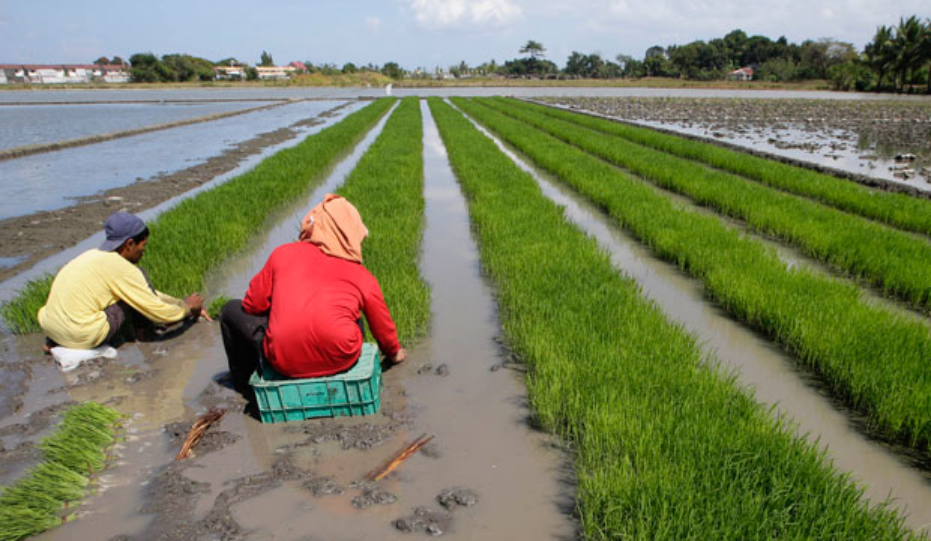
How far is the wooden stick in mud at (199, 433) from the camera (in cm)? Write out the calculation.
Edges: (219, 408), (176, 459)
Actual size ≈ 27.1 cm
Size in pixels = √((219 - 176)² + (459 - 408)²) = 67 px
Focal length ≈ 550 px
Depth = focal length · actual size / size in pixels = 550 · 27.1 / 67 = 222.5 cm
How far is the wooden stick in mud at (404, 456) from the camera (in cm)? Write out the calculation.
Edges: (371, 480), (429, 434)
Actual size ≈ 28.6 cm
Size in pixels = √((429 - 371)² + (480 - 434)²) = 74 px
Depth = focal length · actual size / size in pixels = 550 · 28.6 / 74 = 212.6 cm
